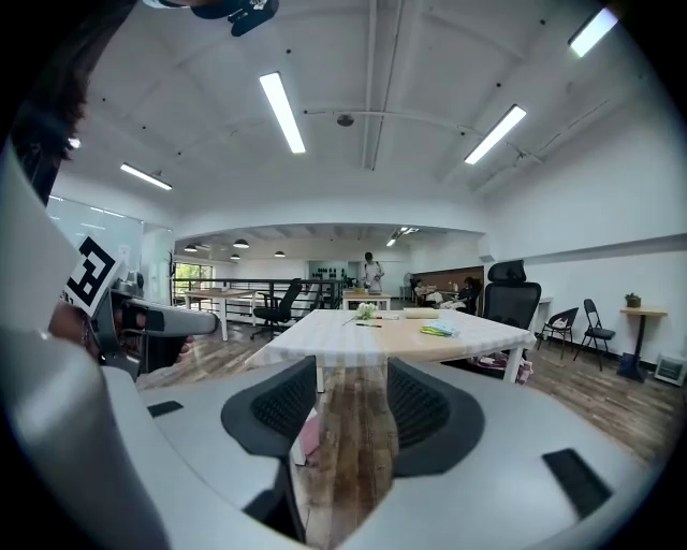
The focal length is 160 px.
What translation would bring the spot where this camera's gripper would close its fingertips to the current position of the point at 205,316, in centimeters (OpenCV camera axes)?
(-14.5, -1.2, 3.3)

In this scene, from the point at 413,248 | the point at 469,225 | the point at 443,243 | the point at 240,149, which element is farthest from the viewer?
the point at 413,248

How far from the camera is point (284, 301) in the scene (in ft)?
9.679

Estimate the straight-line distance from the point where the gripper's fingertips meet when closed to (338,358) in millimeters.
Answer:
499

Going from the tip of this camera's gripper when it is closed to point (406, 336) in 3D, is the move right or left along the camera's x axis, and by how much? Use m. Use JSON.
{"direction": "right", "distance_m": 0.280}

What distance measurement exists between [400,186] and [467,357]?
150.31 inches

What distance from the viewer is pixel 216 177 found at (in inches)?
130.51

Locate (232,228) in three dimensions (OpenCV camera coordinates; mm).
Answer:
(-2839, -1234, 3437)

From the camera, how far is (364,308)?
1088 millimetres

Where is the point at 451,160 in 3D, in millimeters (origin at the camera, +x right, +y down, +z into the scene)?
(2252, -2541, 2694)

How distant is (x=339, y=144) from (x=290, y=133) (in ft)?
4.775

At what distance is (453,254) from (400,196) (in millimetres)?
2712

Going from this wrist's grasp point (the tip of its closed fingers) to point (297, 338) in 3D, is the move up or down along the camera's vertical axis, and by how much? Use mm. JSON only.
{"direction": "down", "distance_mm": 213}

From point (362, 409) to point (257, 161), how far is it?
4.877 m

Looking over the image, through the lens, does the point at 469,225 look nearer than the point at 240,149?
No

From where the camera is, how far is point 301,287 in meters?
3.027

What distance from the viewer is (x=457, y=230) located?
3343 millimetres

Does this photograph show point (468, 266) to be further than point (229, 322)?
Yes

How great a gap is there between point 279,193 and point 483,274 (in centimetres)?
535.9

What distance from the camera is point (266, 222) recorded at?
3.418 m

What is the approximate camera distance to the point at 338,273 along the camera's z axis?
5579 millimetres

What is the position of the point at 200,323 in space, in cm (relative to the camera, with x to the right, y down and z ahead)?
(-15.5, 4.8, 13.3)

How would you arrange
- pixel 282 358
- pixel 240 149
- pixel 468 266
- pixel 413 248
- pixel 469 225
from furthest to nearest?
1. pixel 413 248
2. pixel 468 266
3. pixel 469 225
4. pixel 240 149
5. pixel 282 358

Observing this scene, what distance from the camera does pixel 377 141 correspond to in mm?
2503

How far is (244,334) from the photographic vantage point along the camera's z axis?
2.787m

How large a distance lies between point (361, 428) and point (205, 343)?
2.772 meters

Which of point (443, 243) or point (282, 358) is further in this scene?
point (443, 243)
